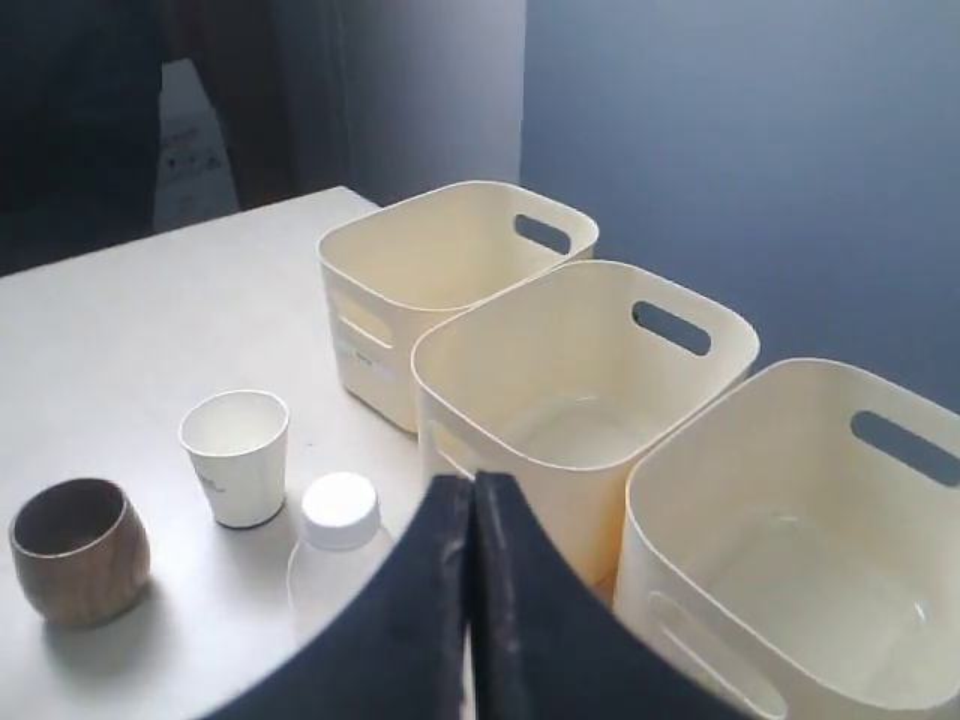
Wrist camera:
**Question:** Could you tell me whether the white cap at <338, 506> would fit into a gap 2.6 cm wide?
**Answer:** no

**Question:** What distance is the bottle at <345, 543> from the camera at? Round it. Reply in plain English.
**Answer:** The estimated depth of the bottle at <345, 543> from the camera is 37 cm.

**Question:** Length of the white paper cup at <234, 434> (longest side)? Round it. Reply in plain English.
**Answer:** At its longest, the white paper cup at <234, 434> measures roughly 10 cm.

